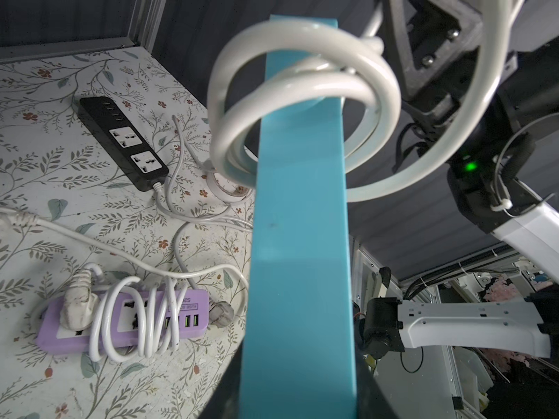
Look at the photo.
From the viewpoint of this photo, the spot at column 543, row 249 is 25.5 centimetres away.
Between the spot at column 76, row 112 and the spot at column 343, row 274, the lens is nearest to the spot at column 343, row 274.
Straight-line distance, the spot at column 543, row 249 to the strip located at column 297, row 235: 35.5 centimetres.
